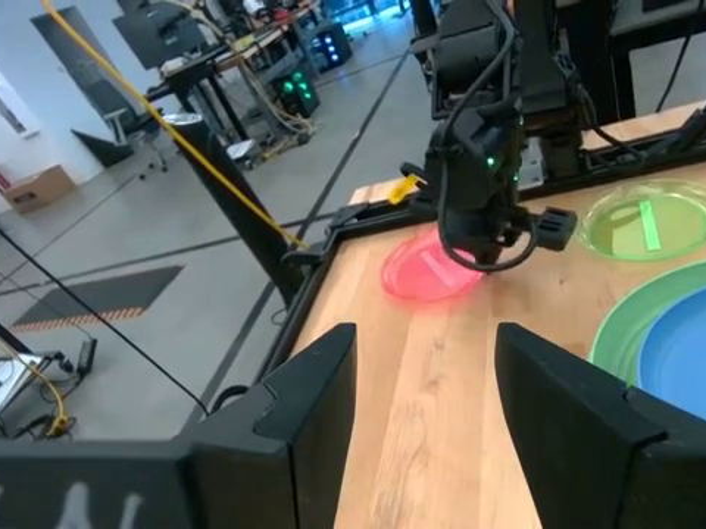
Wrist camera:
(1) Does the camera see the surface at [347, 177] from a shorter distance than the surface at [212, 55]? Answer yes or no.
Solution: Yes
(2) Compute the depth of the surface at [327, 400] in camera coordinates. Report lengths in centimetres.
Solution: 7.2 centimeters
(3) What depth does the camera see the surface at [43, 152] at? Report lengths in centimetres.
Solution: 611.3 centimeters
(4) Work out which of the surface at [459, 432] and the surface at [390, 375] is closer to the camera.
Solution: The surface at [459, 432]
